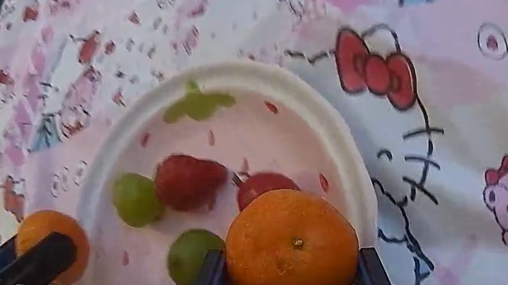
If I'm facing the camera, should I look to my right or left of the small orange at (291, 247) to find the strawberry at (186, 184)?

Right.

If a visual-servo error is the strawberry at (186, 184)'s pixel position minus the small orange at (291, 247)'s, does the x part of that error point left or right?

Left.

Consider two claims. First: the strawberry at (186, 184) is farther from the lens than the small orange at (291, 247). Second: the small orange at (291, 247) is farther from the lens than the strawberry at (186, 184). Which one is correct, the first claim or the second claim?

The first claim.

